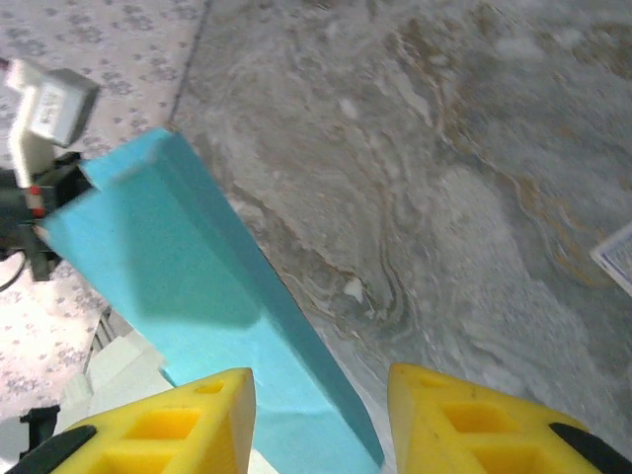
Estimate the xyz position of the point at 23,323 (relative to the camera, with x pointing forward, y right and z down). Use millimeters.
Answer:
(681, -525, 153)

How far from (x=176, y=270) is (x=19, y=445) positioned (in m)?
0.487

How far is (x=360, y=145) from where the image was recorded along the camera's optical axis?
14.19 inches

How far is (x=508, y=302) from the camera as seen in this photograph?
24.5cm

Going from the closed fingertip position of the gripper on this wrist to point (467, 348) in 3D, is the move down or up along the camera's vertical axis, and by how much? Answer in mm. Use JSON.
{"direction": "down", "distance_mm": 39}

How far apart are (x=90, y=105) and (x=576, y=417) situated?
0.350 meters

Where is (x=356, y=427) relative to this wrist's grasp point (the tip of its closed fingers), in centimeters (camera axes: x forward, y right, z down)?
(2.8, 1.1, 2.5)

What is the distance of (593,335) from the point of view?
0.210 m

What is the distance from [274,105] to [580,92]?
0.329 m

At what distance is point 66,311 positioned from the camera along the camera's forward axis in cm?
72.1

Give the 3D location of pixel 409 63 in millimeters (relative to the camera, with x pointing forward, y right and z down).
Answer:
(339, 81, -154)

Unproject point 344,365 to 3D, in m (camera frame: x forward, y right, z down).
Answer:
(0.325, 0.023, 0.108)

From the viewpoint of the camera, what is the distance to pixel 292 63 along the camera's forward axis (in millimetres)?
465

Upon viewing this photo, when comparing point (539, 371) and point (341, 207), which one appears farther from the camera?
point (341, 207)

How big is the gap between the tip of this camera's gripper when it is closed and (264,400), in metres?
0.028

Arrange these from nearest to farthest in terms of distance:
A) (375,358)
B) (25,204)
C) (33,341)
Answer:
(25,204)
(375,358)
(33,341)

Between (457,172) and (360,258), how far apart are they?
0.106 metres

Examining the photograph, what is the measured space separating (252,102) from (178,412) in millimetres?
496

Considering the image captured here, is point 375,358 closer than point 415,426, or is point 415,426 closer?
point 415,426

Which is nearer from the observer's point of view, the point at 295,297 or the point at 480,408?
the point at 480,408

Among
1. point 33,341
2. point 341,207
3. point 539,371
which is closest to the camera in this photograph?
point 539,371

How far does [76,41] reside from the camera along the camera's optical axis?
0.612 metres

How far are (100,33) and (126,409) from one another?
74.3cm

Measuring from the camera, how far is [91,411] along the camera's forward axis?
0.947ft

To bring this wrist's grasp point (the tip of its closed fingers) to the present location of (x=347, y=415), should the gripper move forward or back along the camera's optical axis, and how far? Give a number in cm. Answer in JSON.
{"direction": "forward", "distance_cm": 2.5}

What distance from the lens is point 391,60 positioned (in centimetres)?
35.4

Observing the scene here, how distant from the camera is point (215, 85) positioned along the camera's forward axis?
60.2 cm
